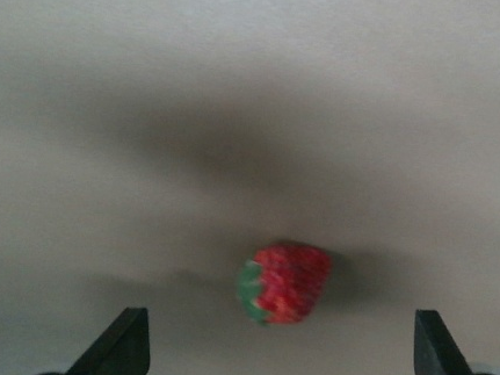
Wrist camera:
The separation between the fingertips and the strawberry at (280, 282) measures 0.5 inches.
